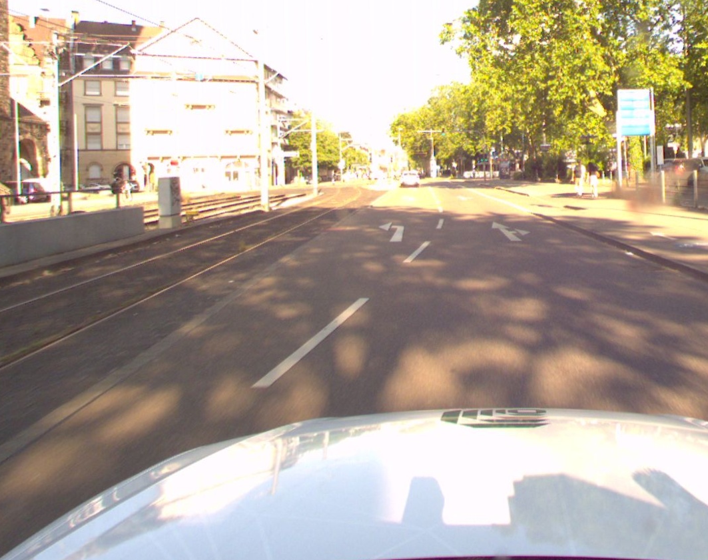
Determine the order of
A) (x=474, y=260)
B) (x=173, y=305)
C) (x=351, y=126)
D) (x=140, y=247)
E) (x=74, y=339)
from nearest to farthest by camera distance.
(x=74, y=339) < (x=173, y=305) < (x=474, y=260) < (x=140, y=247) < (x=351, y=126)

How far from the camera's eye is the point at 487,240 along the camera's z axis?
42.3 feet

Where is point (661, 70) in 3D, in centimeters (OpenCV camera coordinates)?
(1785, -1175, 3354)

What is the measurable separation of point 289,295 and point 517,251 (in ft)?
15.8

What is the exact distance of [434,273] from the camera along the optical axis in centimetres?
907

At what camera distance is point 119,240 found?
14.2 m

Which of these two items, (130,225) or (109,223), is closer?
(109,223)

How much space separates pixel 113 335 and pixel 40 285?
12.2 ft

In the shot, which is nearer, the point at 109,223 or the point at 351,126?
the point at 109,223

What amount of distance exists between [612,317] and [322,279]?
406 centimetres

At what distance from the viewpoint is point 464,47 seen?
3834 centimetres

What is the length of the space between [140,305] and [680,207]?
1424cm

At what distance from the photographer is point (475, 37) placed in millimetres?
38870

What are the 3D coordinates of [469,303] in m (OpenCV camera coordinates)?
(1.31, 0.25, 7.14)

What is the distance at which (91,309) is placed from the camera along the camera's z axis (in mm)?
7872

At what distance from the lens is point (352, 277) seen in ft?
29.7

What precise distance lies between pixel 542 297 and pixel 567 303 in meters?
0.40

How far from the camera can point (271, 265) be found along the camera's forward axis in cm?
1028

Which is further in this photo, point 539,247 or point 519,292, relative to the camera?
point 539,247

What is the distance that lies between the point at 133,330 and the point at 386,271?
374 cm

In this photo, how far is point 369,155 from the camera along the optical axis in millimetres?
67824

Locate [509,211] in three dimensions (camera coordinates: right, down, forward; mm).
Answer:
(5150, -2139, 20449)

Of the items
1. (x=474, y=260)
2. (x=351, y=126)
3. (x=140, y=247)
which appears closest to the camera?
(x=474, y=260)
